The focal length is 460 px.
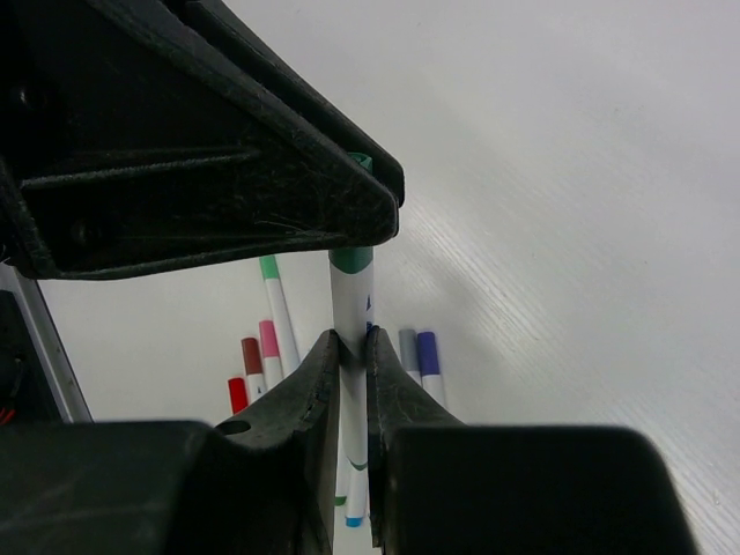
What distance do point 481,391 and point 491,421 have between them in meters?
0.020

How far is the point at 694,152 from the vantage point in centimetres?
29.4

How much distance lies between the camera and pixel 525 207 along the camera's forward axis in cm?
32.2

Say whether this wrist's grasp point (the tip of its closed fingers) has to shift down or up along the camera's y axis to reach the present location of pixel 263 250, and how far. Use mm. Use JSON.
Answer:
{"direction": "up", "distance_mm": 27}

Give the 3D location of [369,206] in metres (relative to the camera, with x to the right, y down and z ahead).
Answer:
(-0.001, -0.018, 0.109)

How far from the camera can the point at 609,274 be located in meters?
0.292

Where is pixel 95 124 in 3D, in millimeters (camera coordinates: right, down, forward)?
(-58, -33, 95)

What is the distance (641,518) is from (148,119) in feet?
0.343

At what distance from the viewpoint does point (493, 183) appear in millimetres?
335

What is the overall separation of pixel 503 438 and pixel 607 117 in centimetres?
34.9

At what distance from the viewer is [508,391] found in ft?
0.969

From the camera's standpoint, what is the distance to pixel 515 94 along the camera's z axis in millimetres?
347

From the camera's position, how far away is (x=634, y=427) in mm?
266

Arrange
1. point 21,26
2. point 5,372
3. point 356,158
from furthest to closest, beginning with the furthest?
point 5,372 → point 356,158 → point 21,26

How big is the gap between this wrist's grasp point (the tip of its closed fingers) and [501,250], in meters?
0.200

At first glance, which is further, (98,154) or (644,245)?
(644,245)

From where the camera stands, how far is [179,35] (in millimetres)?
90

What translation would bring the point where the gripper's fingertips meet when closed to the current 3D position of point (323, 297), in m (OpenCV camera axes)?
(-0.033, -0.006, 0.209)

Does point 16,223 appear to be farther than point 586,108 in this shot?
No

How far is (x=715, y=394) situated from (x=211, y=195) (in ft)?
0.954

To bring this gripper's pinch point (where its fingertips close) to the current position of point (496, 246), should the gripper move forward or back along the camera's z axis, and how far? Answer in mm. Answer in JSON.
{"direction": "forward", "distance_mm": 173}

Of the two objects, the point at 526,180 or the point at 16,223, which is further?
the point at 526,180

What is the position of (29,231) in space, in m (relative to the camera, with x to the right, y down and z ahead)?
(-0.075, -0.011, 0.099)

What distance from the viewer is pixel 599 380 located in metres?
0.279

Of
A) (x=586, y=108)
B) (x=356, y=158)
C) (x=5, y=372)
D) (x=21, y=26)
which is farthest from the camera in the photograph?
(x=5, y=372)

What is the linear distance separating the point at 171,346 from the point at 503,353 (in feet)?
0.910

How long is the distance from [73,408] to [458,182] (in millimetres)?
394
